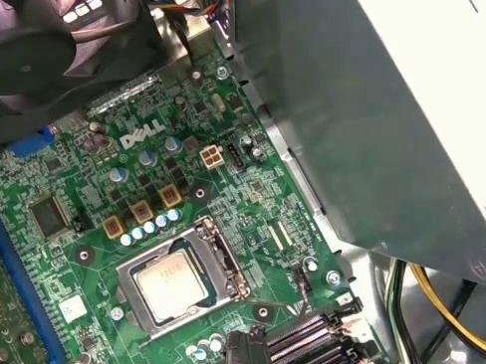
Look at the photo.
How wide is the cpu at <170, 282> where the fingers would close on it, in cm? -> 3.3 centimetres.
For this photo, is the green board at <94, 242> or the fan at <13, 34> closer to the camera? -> The fan.
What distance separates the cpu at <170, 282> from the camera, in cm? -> 21.7 centimetres.
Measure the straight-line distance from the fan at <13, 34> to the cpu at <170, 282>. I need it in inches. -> 5.7 inches.
